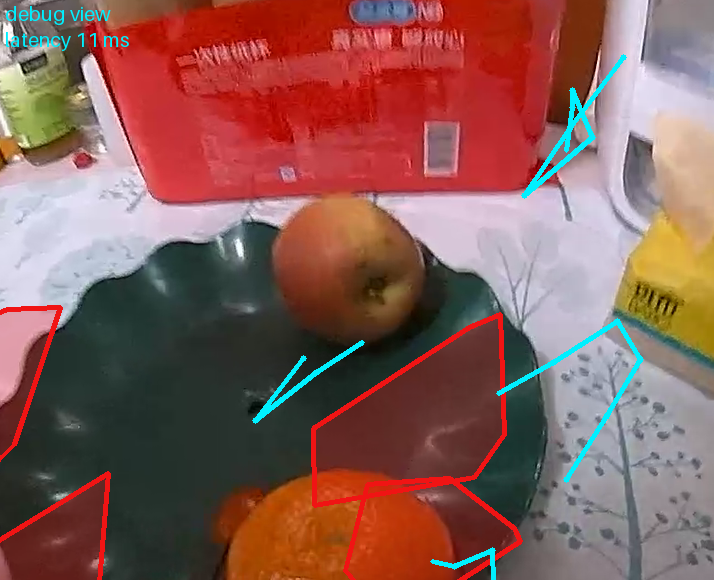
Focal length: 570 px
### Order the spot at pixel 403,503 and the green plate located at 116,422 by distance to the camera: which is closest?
the spot at pixel 403,503

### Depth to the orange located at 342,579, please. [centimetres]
8.8 cm

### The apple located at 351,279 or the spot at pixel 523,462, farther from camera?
the apple located at 351,279

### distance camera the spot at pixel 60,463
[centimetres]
22.1 cm

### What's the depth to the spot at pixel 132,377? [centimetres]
26.5 cm

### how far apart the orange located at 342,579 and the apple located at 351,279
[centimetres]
15.5 cm

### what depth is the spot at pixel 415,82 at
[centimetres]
32.2 cm

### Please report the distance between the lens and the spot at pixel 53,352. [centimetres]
25.8 cm

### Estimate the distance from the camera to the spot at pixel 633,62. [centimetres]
27.7 cm

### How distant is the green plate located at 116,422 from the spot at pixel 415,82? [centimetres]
25.1 cm

